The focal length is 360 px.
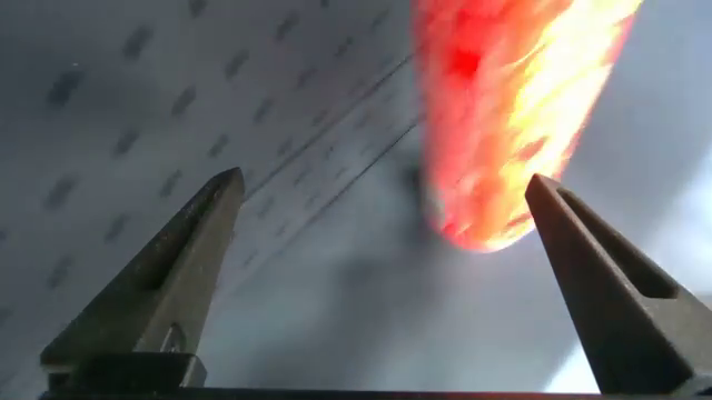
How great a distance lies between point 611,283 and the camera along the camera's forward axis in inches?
3.28

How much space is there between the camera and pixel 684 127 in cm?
23.2

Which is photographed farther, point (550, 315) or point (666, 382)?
point (550, 315)

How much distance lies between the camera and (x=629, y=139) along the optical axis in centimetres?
23.4

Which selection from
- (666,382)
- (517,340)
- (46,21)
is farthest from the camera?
(517,340)

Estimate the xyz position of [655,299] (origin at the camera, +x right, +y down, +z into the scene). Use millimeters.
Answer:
(64, 20, 77)

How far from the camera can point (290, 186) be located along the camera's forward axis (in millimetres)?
194

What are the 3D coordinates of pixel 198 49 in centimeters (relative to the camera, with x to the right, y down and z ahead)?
(-5.3, -5.2, 12.2)

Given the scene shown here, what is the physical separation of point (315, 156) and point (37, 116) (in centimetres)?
11.6

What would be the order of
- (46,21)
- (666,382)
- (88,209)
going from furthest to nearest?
(88,209) > (46,21) > (666,382)

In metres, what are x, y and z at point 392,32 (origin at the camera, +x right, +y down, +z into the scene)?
(0.019, -0.088, 0.185)

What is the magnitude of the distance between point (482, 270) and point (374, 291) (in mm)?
60

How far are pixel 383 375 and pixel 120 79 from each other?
6.43 inches

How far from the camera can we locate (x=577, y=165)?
9.01 inches

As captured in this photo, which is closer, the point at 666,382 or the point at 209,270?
the point at 666,382

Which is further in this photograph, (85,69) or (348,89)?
(348,89)

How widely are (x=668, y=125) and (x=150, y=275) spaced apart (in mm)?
302

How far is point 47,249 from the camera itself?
0.12 meters

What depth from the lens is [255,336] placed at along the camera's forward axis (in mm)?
194

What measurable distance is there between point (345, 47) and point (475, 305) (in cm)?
14.5

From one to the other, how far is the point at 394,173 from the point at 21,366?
7.84 inches

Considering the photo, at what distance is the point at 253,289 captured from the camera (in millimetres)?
207

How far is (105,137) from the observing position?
11.7 centimetres
